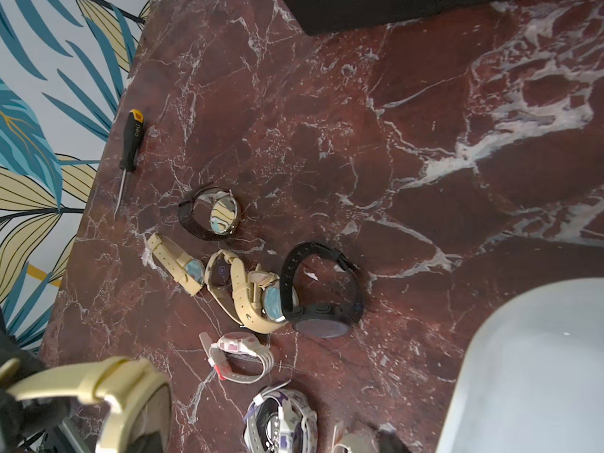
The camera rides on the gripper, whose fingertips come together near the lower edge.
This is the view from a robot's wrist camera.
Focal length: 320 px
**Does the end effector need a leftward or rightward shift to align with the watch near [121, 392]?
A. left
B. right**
A.

